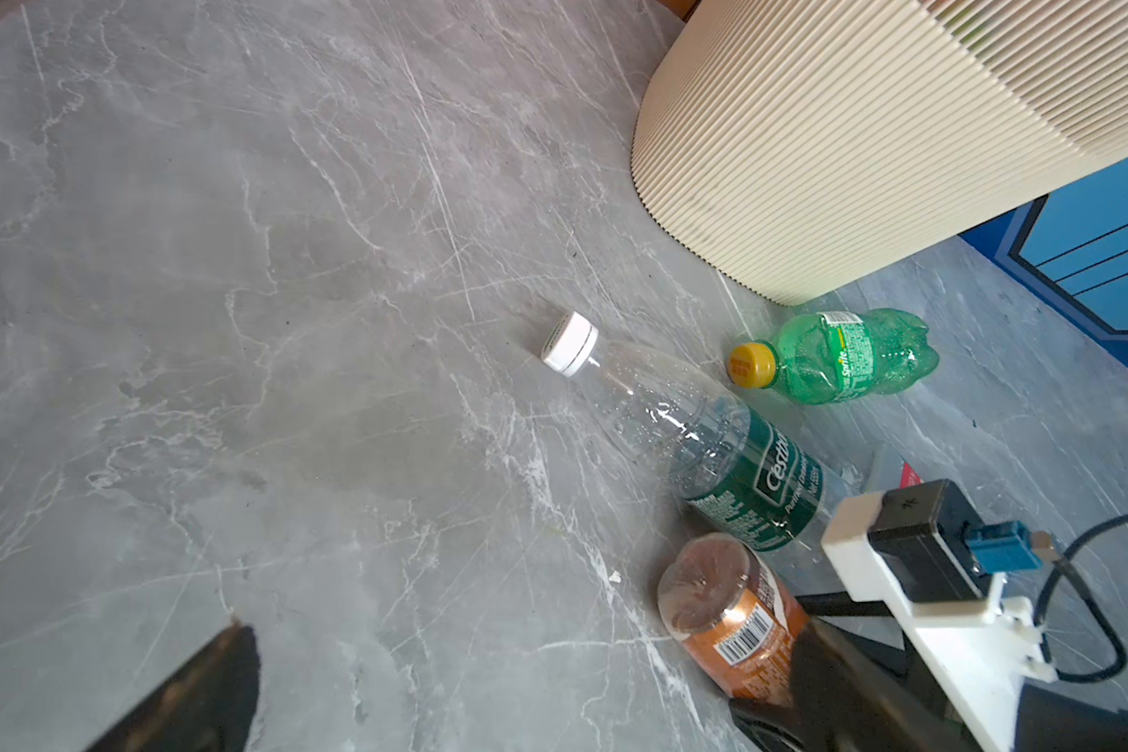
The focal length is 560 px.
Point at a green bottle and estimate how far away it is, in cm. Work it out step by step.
Location: (844, 361)
Edge pixels: (729, 374), (928, 341)
Apparent size = sqrt((928 - 729)^2 + (374 - 341)^2) = 202 px
True size: about 15.1 cm
Distance = focal length * true size / apparent size = 560 * 15.1 / 202 = 41.9 cm
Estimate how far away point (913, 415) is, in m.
0.48
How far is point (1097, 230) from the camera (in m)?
0.63
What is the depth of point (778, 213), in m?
0.36
